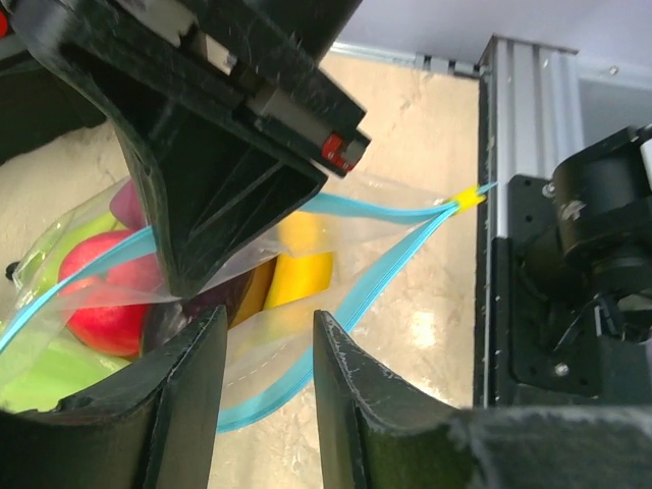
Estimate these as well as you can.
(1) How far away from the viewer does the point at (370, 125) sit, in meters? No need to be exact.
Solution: about 0.47 meters
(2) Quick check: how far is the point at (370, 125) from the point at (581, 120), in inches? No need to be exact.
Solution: about 9 inches
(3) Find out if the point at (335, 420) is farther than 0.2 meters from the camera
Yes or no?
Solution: no
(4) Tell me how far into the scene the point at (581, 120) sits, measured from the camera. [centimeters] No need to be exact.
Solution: about 50 centimeters
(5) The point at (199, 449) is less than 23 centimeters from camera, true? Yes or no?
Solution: yes
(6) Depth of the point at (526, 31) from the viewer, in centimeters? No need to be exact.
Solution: about 52 centimeters
